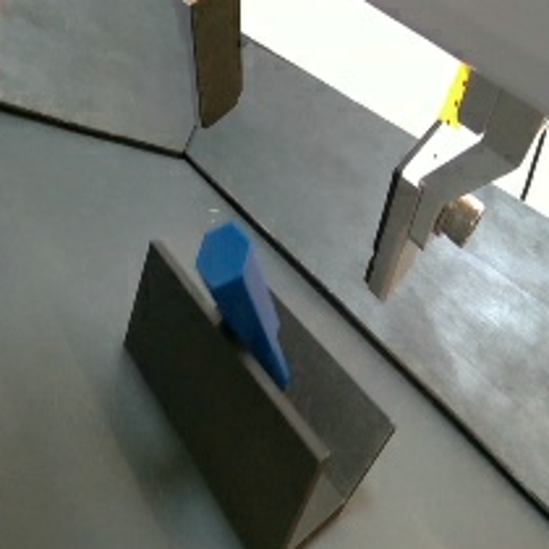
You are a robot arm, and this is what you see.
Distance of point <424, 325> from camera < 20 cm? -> No.
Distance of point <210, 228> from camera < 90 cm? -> Yes.
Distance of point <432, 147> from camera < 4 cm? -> No.
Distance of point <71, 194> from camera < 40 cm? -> Yes.
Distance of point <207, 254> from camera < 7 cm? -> No.
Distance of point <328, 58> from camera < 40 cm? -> No.
